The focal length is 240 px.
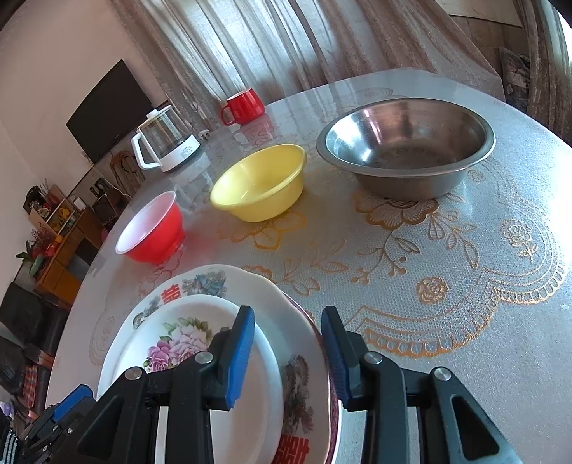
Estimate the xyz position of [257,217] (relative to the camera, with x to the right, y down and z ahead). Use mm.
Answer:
(-29, -15, 243)

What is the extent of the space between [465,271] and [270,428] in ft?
0.503

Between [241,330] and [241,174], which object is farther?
[241,174]

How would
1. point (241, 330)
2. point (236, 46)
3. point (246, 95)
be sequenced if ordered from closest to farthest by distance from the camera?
point (241, 330), point (246, 95), point (236, 46)

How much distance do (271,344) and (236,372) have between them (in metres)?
0.041

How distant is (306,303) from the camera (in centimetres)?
16.6

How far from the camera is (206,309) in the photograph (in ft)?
0.492

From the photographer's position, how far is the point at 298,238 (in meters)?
0.217

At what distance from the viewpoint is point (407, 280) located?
0.478 feet

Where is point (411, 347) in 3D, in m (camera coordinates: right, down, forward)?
(0.075, 0.067, 0.115)

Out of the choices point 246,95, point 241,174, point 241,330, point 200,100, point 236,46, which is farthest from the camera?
point 200,100

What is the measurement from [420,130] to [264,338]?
0.812 feet

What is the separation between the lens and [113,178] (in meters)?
1.977

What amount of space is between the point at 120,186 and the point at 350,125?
2.534 metres

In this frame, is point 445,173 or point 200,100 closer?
point 445,173

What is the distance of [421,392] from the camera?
57mm

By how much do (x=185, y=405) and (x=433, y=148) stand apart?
0.928 feet

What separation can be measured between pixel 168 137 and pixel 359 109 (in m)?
0.521

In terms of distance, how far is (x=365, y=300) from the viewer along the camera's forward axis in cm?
15.0

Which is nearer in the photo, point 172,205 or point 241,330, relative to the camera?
point 241,330

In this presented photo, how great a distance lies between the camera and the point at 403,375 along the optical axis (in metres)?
0.065

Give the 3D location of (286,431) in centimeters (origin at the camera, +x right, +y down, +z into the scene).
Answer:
(0.0, 9.0, 8.0)

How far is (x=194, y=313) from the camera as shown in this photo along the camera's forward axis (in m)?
0.157
